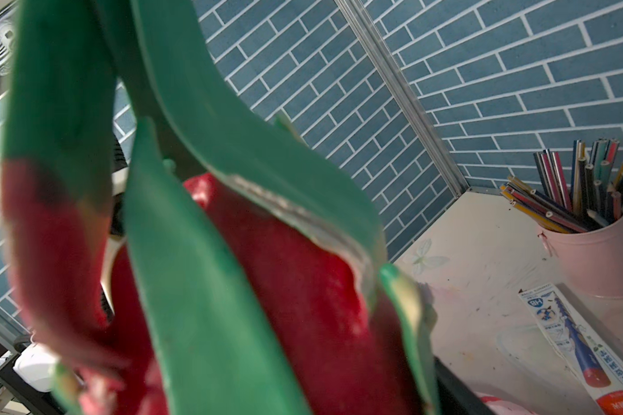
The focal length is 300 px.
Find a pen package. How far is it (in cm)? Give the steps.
Position in the image: (620, 380)
Edge pixels: (577, 378), (612, 350)
Size in pixels = √((612 − 577)² + (378 − 350)²) = 45 px
Physical size ≈ 5.2 cm
Distance from the camera = focal length × physical size ÷ size in pixels = 300 × 5.2 ÷ 45 = 34.7 cm
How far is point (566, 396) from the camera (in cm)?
36.4
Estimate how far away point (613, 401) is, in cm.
32.3
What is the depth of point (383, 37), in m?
0.719
